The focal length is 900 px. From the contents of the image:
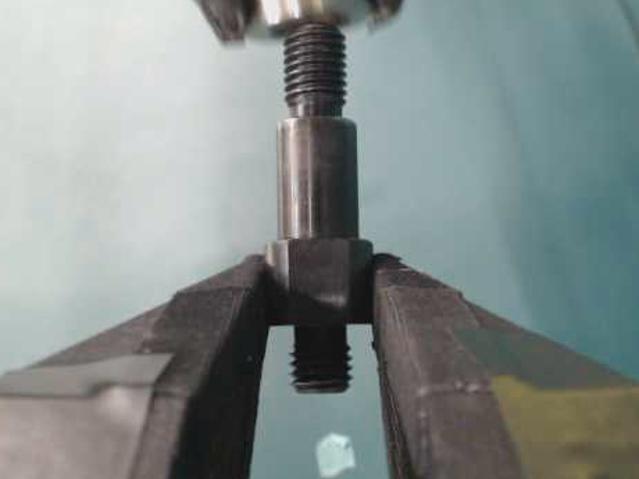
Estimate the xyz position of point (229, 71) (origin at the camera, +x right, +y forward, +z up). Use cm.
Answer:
(-4.0, 40.9, 7.6)

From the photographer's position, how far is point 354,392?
31.0cm

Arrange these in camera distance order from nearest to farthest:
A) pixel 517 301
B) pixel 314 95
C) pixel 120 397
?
pixel 120 397 < pixel 314 95 < pixel 517 301

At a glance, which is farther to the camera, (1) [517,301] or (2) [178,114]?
(2) [178,114]

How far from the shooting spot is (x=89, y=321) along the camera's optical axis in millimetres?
342

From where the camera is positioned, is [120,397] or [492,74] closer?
[120,397]

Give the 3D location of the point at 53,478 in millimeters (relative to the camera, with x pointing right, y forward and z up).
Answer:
(-20, 68, -18)

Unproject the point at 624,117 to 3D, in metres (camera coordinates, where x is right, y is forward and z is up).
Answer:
(0.123, 0.363, 0.049)

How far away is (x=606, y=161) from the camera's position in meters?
0.351

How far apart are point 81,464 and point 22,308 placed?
296 millimetres

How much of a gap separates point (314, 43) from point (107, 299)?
0.689 ft

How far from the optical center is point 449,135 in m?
0.370

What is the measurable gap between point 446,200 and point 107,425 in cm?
28.6

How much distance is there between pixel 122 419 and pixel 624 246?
0.929 feet

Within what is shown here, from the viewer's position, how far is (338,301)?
6.06 inches

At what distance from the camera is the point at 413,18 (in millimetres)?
413

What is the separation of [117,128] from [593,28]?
21.3cm

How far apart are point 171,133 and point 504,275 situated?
0.517 ft

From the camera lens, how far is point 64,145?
0.398 m

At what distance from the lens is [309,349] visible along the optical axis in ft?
0.511

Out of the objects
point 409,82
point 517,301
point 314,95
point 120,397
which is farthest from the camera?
point 409,82

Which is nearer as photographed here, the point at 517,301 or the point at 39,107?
the point at 517,301

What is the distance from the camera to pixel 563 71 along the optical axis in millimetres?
381
